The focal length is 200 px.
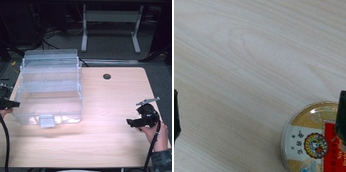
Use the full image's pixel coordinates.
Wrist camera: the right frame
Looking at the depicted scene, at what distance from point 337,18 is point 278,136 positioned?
5.37 inches

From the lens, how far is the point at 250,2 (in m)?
0.22

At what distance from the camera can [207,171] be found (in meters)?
0.16

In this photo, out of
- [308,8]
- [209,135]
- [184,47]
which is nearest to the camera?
[209,135]

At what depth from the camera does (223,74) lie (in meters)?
0.19

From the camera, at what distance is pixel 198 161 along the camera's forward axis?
0.17m

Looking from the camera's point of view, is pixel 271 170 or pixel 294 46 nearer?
pixel 271 170

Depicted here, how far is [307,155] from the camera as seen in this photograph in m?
0.15

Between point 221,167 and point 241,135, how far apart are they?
31mm

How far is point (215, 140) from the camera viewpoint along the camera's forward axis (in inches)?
6.78

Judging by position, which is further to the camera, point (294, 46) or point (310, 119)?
point (294, 46)

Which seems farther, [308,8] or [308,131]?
[308,8]

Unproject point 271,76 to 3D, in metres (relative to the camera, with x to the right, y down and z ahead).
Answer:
(0.010, -0.009, 0.194)

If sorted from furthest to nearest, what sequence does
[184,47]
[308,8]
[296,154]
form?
[308,8] → [184,47] → [296,154]

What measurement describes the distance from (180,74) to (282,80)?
0.10 meters

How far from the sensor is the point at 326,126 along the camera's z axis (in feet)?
0.52

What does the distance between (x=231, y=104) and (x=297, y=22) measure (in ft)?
0.35

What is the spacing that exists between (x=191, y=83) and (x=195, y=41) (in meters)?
0.04

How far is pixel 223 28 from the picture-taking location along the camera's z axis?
0.671ft

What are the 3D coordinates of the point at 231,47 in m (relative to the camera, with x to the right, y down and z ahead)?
(-0.028, -0.038, 0.199)

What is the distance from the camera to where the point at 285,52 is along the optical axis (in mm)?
202

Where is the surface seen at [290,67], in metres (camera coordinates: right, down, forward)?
(0.028, -0.017, 0.198)

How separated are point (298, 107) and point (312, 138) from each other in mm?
38
